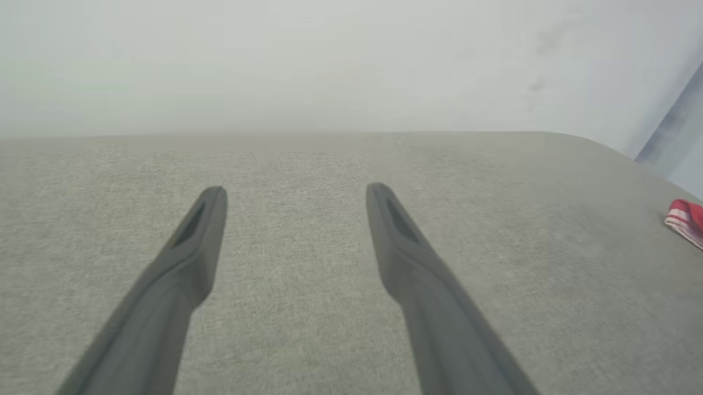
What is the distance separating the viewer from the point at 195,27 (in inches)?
17.74

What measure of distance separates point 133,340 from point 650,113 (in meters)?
1.241

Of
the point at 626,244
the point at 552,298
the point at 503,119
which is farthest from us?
the point at 503,119

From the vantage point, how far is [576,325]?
0.248m

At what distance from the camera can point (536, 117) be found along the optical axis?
0.810 m

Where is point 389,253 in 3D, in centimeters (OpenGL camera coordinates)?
(0.8, -1.2, -8.3)

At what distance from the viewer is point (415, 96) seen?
658mm

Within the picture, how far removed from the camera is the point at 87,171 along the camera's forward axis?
27.6cm

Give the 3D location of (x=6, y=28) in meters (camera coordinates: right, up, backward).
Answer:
(-0.429, 0.210, -0.369)

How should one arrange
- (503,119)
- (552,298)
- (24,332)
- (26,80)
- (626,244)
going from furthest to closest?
1. (503,119)
2. (26,80)
3. (626,244)
4. (552,298)
5. (24,332)

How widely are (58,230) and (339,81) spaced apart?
1.512 ft

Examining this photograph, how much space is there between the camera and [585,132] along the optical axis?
907 mm

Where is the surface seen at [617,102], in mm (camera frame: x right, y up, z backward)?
(634, 228, -881)

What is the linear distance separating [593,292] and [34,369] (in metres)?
0.346

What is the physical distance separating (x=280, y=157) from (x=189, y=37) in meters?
0.263

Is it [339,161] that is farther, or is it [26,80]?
[26,80]

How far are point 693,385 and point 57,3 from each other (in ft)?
2.264

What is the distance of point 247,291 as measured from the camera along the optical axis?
0.695 feet

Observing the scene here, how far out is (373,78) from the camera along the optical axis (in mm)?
601

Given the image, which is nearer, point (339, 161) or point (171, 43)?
point (339, 161)

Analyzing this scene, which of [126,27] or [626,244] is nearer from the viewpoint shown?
[626,244]

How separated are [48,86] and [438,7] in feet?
1.951

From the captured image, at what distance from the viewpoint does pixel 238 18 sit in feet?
1.522
